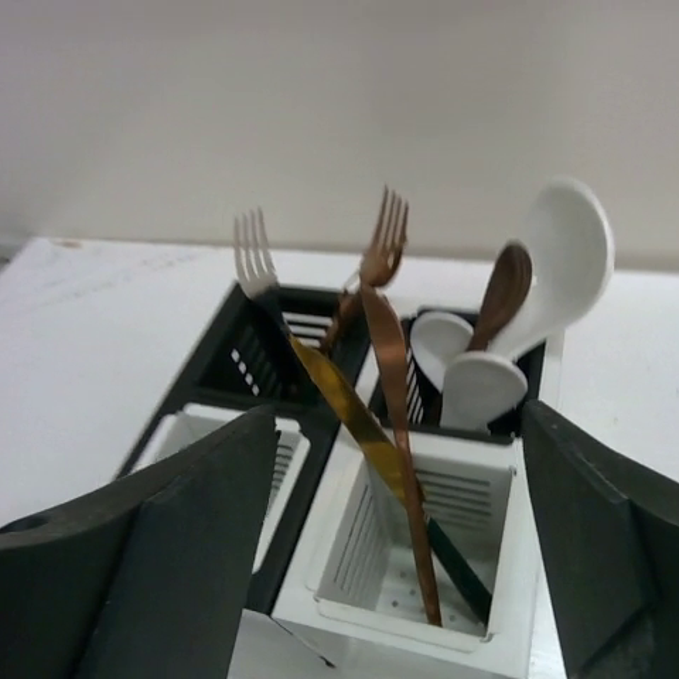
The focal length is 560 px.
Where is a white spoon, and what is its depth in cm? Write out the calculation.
Location: (483, 385)
Edges: (443, 387), (524, 397)
Span in the image = sqrt((524 - 443)**2 + (397 - 387)**2) = 82 px
Real span ~ 4.5 cm
Distance from the camera = focal length * real span / span in the image = 560 * 4.5 / 82 = 30.7 cm
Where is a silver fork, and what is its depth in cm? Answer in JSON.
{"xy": [256, 275], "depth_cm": 35.1}
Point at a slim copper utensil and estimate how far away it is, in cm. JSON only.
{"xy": [385, 331], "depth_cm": 25.5}
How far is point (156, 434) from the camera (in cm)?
29.8
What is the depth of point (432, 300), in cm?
51.7
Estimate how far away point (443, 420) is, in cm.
32.2
